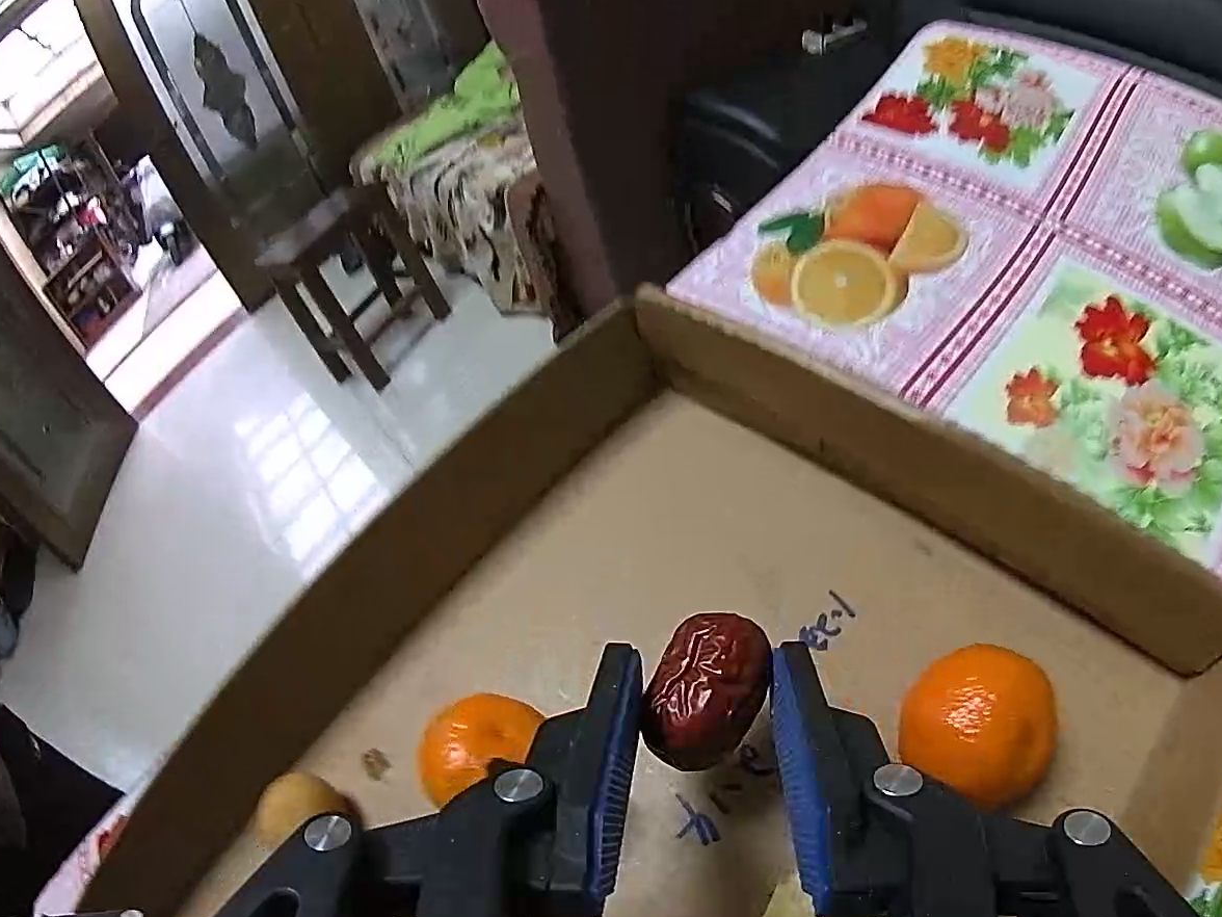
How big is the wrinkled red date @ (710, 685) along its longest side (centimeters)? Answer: Approximately 3.2 cm
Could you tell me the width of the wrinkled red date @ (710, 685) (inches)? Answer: Approximately 0.8 in
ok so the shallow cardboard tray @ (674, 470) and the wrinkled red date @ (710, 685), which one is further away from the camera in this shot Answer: The shallow cardboard tray
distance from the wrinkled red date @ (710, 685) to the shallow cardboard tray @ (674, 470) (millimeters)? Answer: Approximately 96 mm
